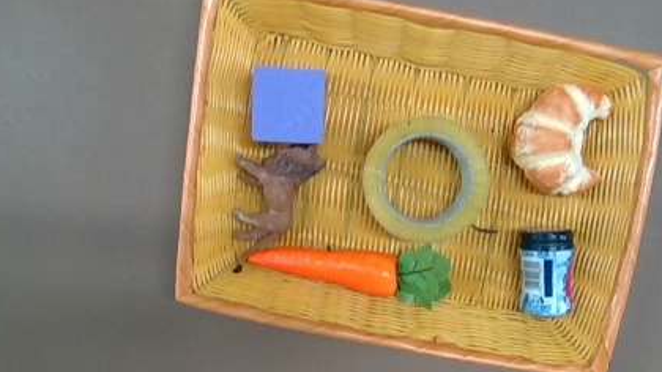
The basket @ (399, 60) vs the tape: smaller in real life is the tape.
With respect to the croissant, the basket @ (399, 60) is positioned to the left in the frame.
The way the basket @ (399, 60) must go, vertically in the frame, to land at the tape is down.
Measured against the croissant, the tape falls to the left in the image.
